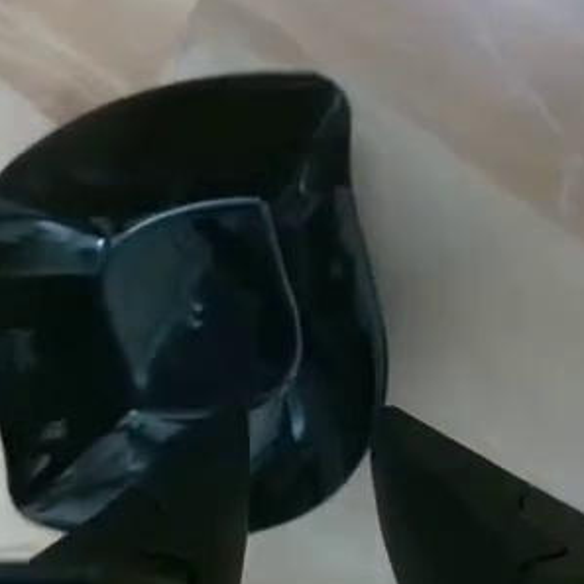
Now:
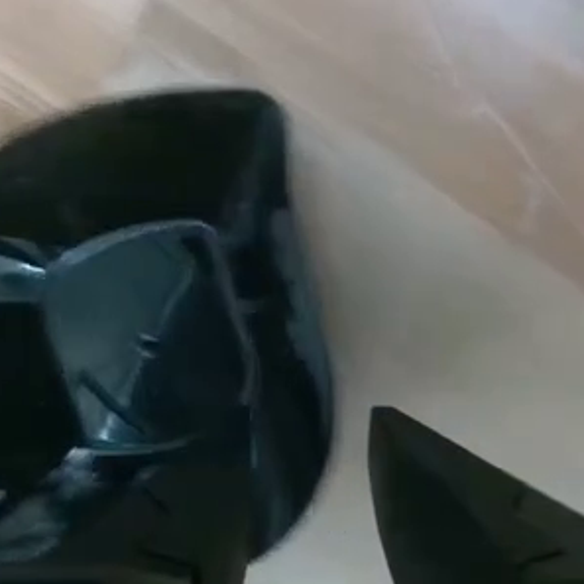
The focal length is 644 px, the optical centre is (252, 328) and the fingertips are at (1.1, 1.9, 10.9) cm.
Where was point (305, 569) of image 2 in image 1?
[351, 531]
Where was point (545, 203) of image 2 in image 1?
[579, 183]
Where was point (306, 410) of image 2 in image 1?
[365, 372]
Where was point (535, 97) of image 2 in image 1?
[574, 82]
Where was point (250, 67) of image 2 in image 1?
[305, 54]
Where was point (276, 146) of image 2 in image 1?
[341, 128]
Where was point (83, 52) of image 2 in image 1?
[145, 39]
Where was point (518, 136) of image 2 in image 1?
[555, 119]
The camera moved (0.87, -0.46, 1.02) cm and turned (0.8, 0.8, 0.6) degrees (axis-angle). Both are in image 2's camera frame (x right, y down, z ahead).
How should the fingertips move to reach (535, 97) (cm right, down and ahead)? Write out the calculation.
Same point in image 1: (574, 82)
Lens distortion: small
With the camera's turn undone = (574, 82) rotated by (-0.8, -0.8, -0.6) degrees = (559, 91)
Shift in x = 559 - 535 = 24 px
Pixels from centre = 559 - 252 = 307 px
Depth = (focal length * move right - pixels from centre * move ahead) / shift = (644 * 0.87 - 307 * 1.02) / 24 = (560.28 - 313.14) / 24 = 247.14 / 24 = 10.3 cm
Right of the camera = (x - centre x) * depth / focal length = (535 - 252) * 10.3 / 644 = 4.5 cm
Down from the camera = (y - centre y) * depth / focal length = (97 - 328) * 10.3 / 644 = -3.7 cm
Offset = (right, down, depth) - fingertips = (4.5, -3.7, 10.3) - (1.1, 1.9, 10.9) = (3.4, -5.6, -0.6) cm
Would closing now pinch that exact spot? no
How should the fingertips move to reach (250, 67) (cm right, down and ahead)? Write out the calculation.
Same point in image 1: (305, 54)
Lens distortion: small
With the camera's turn undone = (305, 54) rotated by (-0.8, -0.8, -0.6) degrees = (293, 64)
Shift in x = 293 - 250 = 43 px
Pixels from centre = 293 - 252 = 41 px
Depth = (focal length * move right - pixels from centre * move ahead) / shift = (644 * 0.87 - 41 * 1.02) / 43 = (560.28 - 41.82) / 43 = 518.46 / 43 = 12.1 cm
Right of the camera = (x - centre x) * depth / focal length = (250 - 252) * 12.1 / 644 = 0.0 cm
Down from the camera = (y - centre y) * depth / focal length = (67 - 328) * 12.1 / 644 = -4.9 cm
Offset = (right, down, depth) - fingertips = (0.0, -4.9, 12.1) - (1.1, 1.9, 10.9) = (-1.1, -6.8, 1.2) cm
Would closing now pinch that exact spot? no
